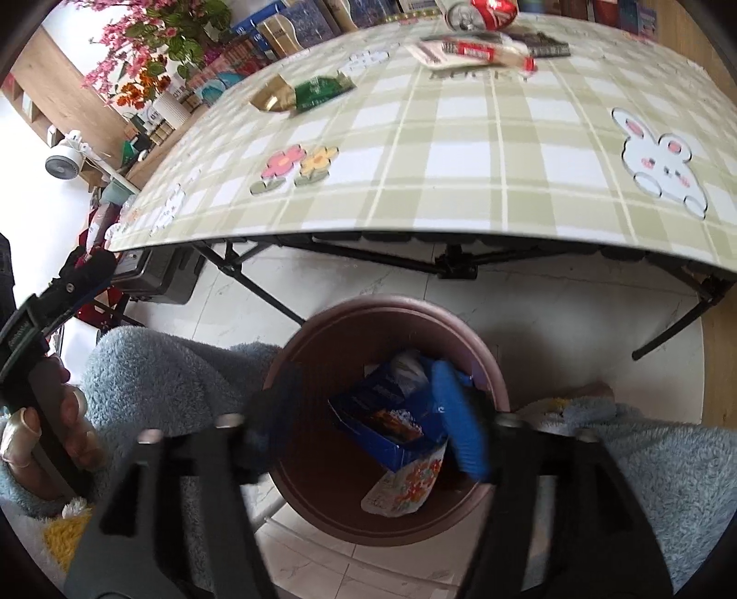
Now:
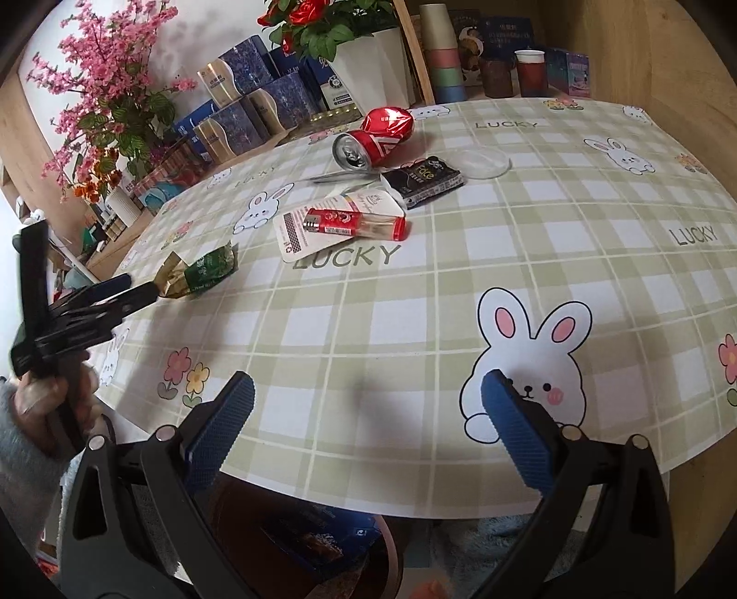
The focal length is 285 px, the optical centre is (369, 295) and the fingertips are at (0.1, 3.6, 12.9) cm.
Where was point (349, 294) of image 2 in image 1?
[499, 91]
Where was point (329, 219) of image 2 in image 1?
[467, 45]
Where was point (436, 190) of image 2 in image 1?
[552, 51]
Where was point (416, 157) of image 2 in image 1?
[525, 32]
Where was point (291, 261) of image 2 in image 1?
[432, 69]
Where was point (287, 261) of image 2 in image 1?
[428, 68]
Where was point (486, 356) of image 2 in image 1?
[630, 142]
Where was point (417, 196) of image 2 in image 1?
[538, 49]
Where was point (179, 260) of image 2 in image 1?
[284, 84]
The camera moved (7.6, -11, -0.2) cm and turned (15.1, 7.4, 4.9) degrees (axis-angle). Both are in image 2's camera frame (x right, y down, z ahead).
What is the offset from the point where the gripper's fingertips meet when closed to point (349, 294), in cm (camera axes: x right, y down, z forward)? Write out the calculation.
In image 1: (499, 91)
Lens distortion: too large to triangulate
Depth ≈ 20.1 cm
Right of the camera = (x − centre x) × depth / focal length = (349 − 369) × 20.1 / 285 = -1.4 cm
Down from the camera = (y − centre y) × depth / focal length = (294 − 295) × 20.1 / 285 = -0.1 cm
From the fingertips = (right, down, depth) − fingertips = (-1.4, -0.1, 20.1) − (0.1, 3.6, 12.9) = (-1.5, -3.7, 7.2) cm
Between the fingers? no
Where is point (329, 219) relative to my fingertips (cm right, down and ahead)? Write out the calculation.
In image 1: (467, 45)
Lens distortion: too large to triangulate
Depth ≈ 22.6 cm
Right of the camera ≈ -3.2 cm
Down from the camera ≈ -6.3 cm
From the fingertips = (right, down, depth) − fingertips = (-3.2, -6.3, 22.6) − (0.1, 3.6, 12.9) = (-3.3, -9.9, 9.7) cm
Between the fingers? no
